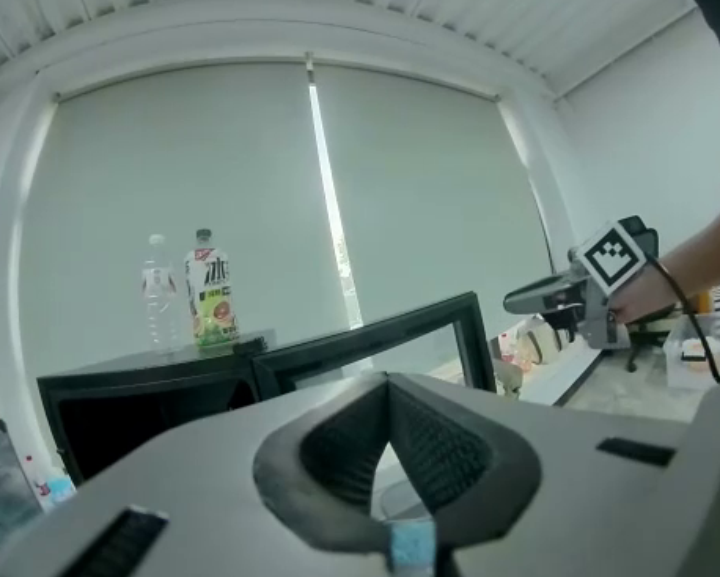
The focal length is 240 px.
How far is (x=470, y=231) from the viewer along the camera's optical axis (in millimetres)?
1347

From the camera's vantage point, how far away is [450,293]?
4.149 ft

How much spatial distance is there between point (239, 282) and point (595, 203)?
3064 mm

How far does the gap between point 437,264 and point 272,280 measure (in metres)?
0.84

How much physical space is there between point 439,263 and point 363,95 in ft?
3.79

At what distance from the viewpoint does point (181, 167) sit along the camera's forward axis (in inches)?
35.37

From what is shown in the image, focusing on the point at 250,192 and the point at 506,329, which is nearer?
the point at 250,192

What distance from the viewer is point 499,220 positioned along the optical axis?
143.5 centimetres

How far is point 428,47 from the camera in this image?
1168mm

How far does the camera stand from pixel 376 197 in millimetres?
1174

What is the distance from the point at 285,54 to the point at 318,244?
1.25 meters

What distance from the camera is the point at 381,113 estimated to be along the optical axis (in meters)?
1.23

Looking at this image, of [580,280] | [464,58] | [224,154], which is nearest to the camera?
[580,280]

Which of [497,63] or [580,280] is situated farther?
[497,63]

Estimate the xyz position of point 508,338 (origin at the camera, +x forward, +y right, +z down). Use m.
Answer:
(1.392, 0.960, 0.353)

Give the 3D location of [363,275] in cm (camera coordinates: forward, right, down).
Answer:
(112.5, 1.8, -5.9)

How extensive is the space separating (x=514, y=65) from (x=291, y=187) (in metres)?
2.45

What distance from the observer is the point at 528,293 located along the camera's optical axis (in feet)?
0.94

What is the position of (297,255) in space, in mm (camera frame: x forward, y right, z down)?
(1044, -278, -144)

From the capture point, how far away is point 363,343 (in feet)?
1.08

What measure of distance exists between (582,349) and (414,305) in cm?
140.7

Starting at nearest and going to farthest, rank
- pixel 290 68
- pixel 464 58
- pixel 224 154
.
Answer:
pixel 224 154 → pixel 290 68 → pixel 464 58

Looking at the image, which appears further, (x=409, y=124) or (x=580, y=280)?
(x=409, y=124)
